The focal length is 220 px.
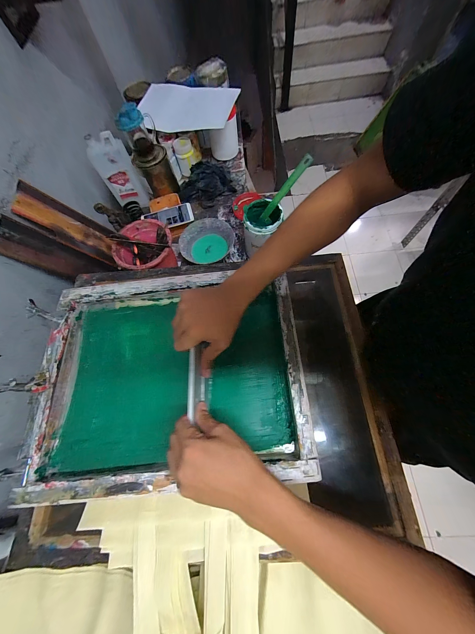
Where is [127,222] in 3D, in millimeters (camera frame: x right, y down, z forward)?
(-309, -264, 624)

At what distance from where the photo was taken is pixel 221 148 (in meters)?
0.825

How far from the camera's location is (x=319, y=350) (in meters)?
0.499

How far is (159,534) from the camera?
318 millimetres

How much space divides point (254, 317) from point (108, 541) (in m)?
0.403

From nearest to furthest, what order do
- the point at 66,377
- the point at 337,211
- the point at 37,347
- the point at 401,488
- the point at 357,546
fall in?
the point at 357,546
the point at 337,211
the point at 401,488
the point at 66,377
the point at 37,347

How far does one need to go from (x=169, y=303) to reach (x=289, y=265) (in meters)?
0.262

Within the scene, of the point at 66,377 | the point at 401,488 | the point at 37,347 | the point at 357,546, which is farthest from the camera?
the point at 37,347

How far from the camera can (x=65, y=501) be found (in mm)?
316

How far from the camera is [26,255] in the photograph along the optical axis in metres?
0.477

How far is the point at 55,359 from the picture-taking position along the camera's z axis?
15.60 inches

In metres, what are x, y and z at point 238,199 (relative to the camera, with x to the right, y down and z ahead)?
(0.002, -0.396, 0.747)

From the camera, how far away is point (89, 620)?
0.359 metres

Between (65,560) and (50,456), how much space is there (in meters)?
0.146

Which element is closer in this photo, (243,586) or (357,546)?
(357,546)

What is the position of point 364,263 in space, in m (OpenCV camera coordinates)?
(0.876, -0.367, 1.531)

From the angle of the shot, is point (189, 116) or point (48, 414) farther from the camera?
point (189, 116)

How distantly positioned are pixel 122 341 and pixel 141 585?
36.0 cm

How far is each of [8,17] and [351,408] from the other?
1174 millimetres

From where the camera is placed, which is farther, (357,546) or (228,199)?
(228,199)

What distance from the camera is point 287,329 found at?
38.9 cm

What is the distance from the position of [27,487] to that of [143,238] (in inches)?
22.36

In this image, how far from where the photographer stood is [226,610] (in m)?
0.293
